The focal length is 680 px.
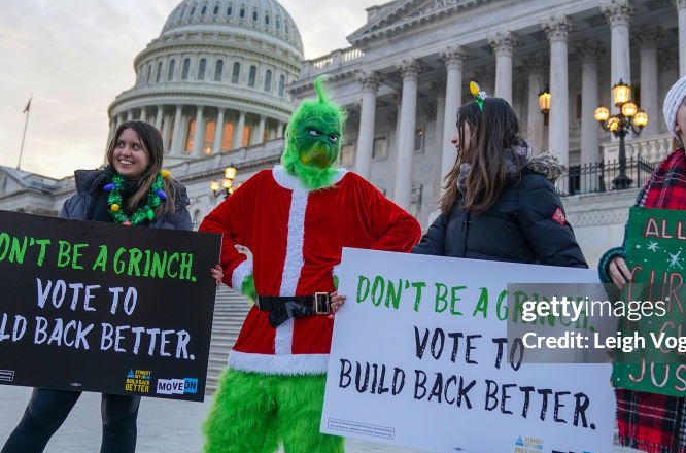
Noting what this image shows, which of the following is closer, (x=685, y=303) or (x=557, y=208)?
(x=685, y=303)

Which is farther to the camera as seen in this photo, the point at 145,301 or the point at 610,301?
the point at 145,301

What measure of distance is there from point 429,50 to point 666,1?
462 inches

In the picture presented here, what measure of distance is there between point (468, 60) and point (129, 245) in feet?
107

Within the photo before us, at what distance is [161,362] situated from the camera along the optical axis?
4.20m

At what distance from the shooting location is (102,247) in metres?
4.35

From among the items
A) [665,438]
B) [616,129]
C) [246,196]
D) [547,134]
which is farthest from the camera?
[547,134]

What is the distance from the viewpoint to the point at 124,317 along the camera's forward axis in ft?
14.0

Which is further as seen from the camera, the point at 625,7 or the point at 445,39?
the point at 445,39

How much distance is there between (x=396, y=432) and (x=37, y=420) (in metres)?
2.10

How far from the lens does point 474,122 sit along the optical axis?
3.80 meters

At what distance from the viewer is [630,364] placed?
300 centimetres

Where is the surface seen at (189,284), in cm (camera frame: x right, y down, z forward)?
(-94, 35, 428)

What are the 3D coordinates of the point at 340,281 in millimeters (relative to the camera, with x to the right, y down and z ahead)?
(-10, 304, 3786)

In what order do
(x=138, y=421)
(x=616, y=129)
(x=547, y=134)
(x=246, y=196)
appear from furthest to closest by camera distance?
(x=547, y=134), (x=616, y=129), (x=138, y=421), (x=246, y=196)

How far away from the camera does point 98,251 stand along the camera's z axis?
4343mm

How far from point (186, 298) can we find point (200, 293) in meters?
0.09

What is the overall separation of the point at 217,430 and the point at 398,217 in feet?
5.19

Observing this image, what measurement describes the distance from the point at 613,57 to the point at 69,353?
85.9ft

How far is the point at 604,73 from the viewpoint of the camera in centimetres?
3175

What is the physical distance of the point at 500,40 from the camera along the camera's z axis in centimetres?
3128

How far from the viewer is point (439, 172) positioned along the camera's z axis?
3750 centimetres

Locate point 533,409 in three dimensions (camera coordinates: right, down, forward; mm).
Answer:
(962, 924, 3382)
